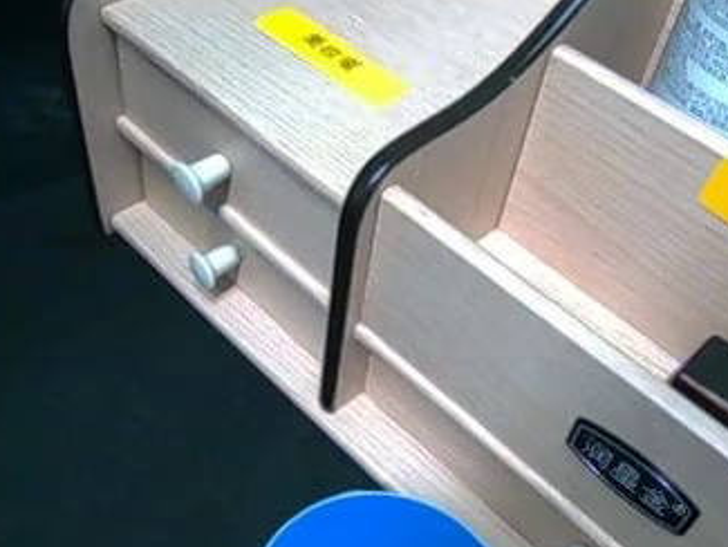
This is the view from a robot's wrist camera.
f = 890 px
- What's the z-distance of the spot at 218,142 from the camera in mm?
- 242 mm
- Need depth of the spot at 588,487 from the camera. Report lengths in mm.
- 194 mm
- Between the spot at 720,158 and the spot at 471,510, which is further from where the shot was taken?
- The spot at 471,510
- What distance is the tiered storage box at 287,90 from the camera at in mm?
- 234 mm
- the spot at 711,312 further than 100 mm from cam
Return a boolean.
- True
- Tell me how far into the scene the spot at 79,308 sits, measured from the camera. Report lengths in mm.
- 283 mm
